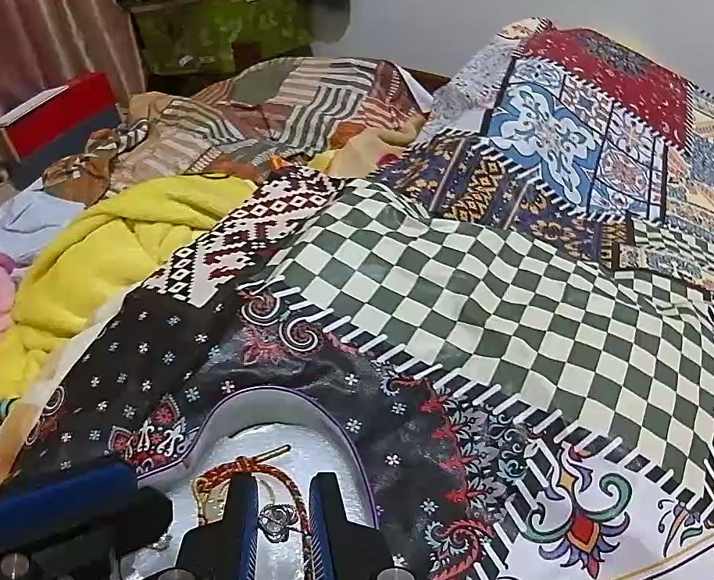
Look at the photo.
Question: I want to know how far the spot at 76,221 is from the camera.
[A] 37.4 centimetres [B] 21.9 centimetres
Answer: A

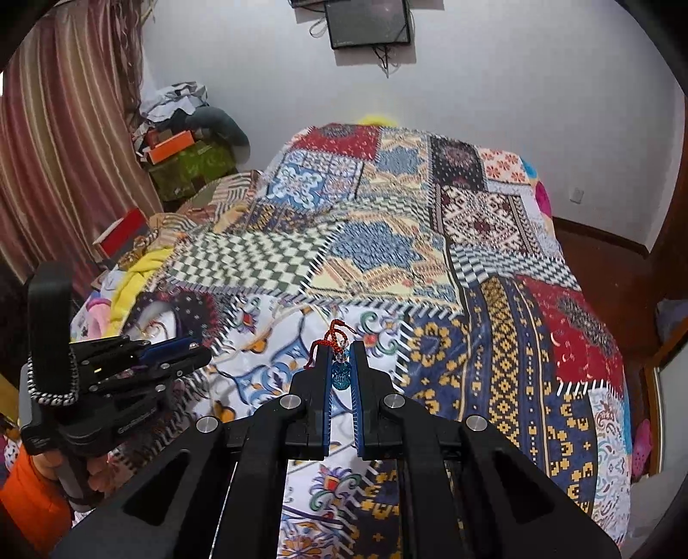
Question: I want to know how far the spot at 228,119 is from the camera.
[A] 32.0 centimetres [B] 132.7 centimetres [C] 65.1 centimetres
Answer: B

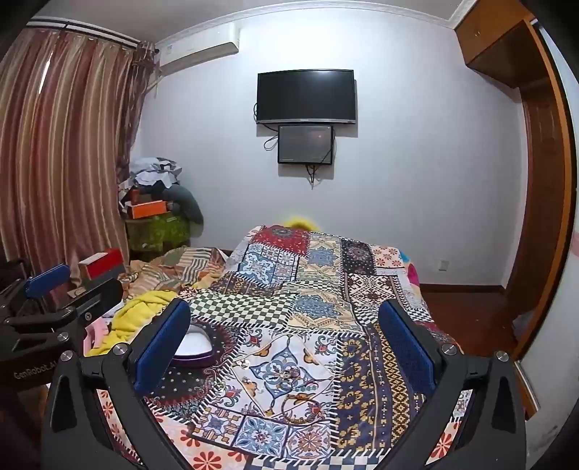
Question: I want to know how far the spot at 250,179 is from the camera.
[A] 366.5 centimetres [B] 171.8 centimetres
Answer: B

